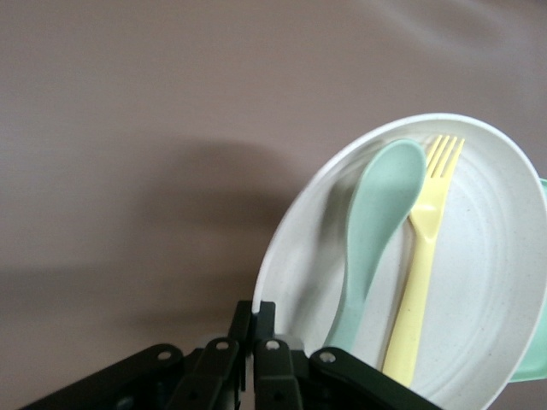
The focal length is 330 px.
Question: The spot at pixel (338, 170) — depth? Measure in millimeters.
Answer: About 161 millimetres.

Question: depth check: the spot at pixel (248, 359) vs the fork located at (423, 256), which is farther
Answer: The fork located at (423, 256).

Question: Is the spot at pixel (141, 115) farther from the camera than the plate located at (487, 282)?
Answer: Yep.

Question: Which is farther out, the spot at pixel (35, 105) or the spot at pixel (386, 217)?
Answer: The spot at pixel (35, 105).

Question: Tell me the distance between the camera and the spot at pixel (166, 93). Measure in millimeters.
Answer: About 251 millimetres.

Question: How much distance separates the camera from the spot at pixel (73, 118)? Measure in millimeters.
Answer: About 229 millimetres.

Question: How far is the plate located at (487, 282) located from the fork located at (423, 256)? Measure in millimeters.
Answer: About 53 millimetres.

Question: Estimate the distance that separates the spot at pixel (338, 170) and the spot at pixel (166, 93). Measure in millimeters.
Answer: About 161 millimetres.

